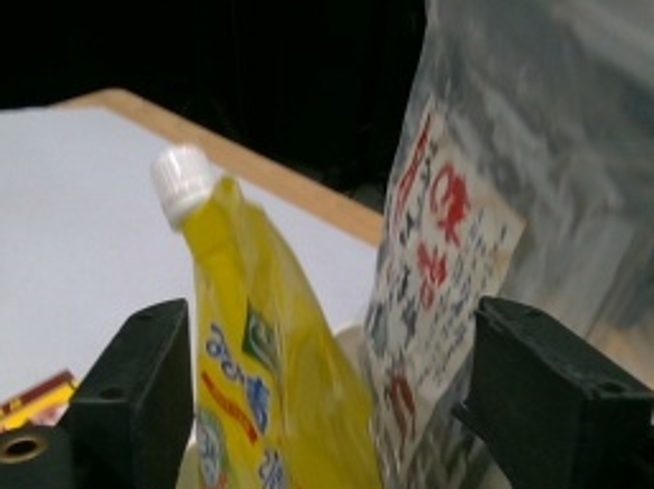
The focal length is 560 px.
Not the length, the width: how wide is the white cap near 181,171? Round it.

Probably around 2 cm.

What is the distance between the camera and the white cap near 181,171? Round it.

About 18 cm from the camera.

